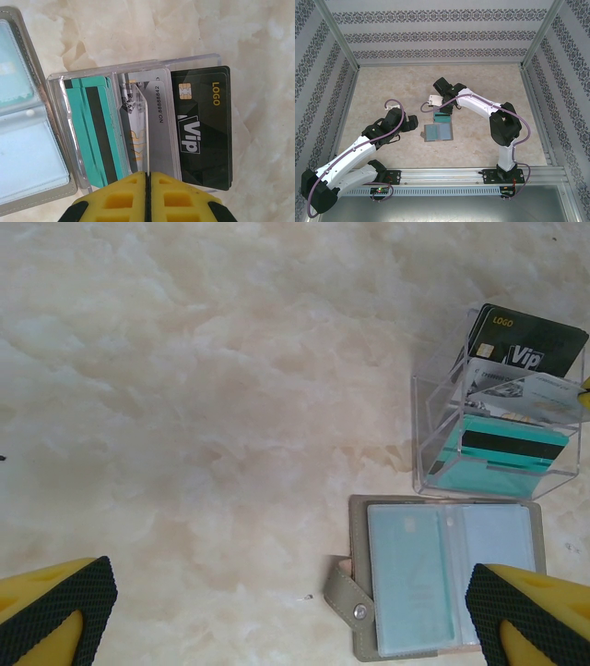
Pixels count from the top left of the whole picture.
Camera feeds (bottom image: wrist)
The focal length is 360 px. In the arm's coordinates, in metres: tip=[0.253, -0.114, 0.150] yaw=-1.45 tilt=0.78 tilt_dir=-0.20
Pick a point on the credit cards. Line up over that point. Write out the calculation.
Credit cards: pixel (502, 454)
Spot straight below the gripper: (223, 561)
Error right in the picture ≈ 0.186 m
Error up in the picture ≈ 0.072 m
Picture right, in the arm's axes = (cos(yaw), sin(yaw)) = (cos(-1.45), sin(-1.45)) = (0.121, -0.993)
Picture up, in the arm's axes = (-sin(yaw), cos(yaw)) = (0.993, 0.121)
Move = error right × picture right + error up × picture up = 0.186 × (0.121, -0.993) + 0.072 × (0.993, 0.121) = (0.094, -0.176) m
Goal = tip + move = (0.253, -0.114) + (0.094, -0.176) = (0.347, -0.290) m
Distance to move = √(0.094² + (-0.176)²) = 0.200 m
Lined up before moving (within 0.02 m)? 0.200 ≥ 0.02, so no
